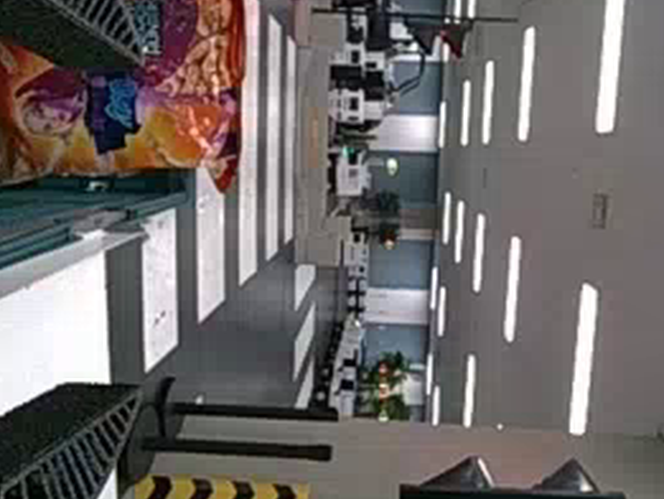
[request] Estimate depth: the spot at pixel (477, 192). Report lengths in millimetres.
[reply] about 9010 mm
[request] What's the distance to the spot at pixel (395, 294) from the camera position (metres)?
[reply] about 13.182 m
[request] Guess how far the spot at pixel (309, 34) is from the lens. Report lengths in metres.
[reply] about 6.306 m
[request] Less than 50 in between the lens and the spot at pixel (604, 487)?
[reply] no
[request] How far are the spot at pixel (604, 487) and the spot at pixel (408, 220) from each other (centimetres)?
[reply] about 1048.7 cm
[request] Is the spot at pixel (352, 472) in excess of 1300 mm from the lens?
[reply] yes
